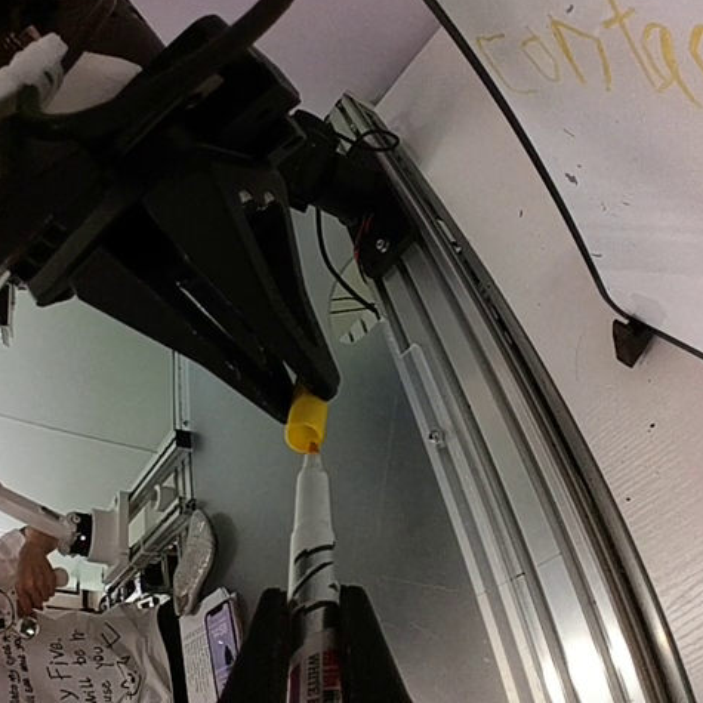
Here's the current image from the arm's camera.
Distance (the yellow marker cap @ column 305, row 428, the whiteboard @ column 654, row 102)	6 in
